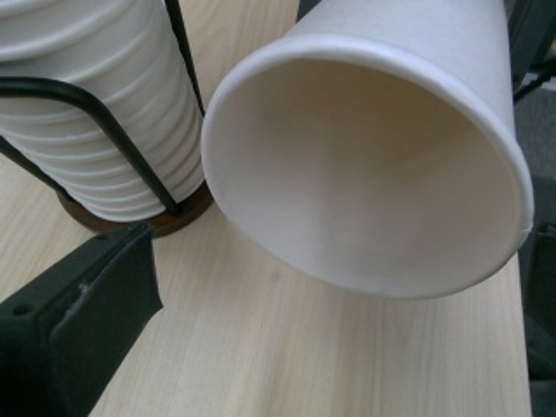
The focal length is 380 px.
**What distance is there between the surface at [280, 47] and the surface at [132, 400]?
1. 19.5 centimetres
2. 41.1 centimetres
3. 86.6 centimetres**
1.

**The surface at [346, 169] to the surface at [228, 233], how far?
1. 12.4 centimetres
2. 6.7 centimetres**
1.

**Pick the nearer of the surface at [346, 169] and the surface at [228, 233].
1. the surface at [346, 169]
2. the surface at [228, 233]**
1.

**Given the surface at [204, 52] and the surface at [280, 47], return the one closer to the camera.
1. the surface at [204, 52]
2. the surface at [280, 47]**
2.

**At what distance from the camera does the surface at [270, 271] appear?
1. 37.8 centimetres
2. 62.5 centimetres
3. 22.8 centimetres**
3.

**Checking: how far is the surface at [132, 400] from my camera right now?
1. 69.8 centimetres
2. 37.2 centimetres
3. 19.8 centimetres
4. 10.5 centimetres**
3.

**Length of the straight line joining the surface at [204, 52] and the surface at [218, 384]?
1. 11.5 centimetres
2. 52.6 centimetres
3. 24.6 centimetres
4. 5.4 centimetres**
3.

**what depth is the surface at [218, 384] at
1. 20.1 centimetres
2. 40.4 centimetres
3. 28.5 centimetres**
1.

